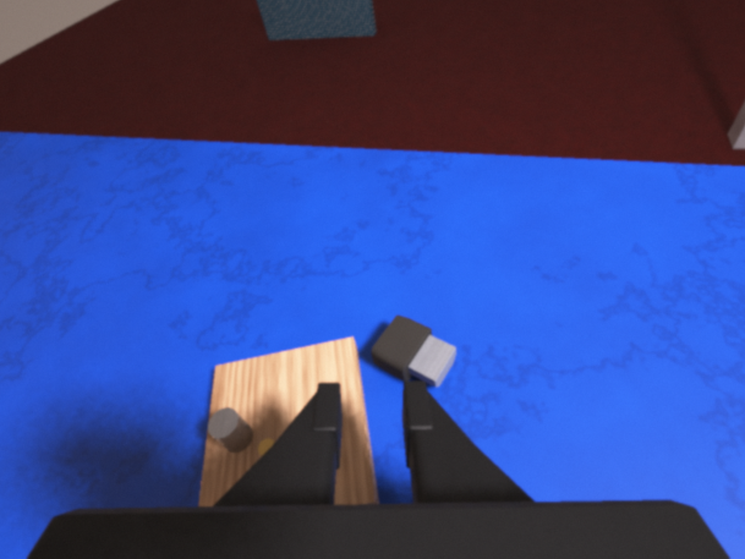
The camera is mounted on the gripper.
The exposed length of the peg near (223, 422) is 0.7 in.
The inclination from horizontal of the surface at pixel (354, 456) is 0°.
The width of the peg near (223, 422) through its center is 0.5 in.
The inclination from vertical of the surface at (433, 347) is 90°.
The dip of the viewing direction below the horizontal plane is 49°.
